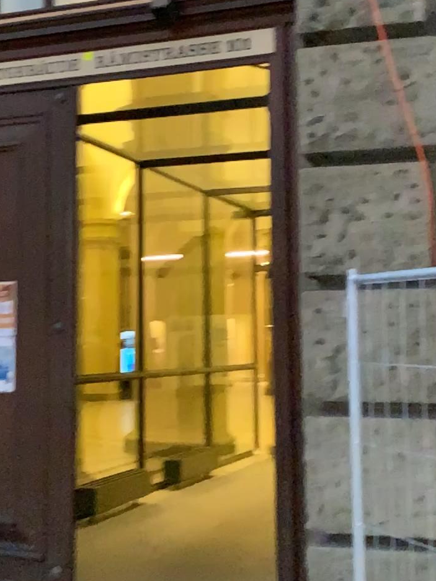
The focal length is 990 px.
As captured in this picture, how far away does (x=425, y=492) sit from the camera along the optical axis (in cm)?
379

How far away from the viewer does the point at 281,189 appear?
13.3 ft

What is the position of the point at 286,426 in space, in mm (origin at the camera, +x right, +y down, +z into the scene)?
(271, 545, 4032)

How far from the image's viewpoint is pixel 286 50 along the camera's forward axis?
407cm

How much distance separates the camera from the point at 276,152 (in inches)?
160

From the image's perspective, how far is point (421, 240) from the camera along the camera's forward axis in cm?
397

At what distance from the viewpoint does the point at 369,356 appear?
12.5 feet

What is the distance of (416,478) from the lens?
3.81 metres

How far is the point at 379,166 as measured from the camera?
13.2 ft

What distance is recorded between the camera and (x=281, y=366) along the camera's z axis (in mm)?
4035
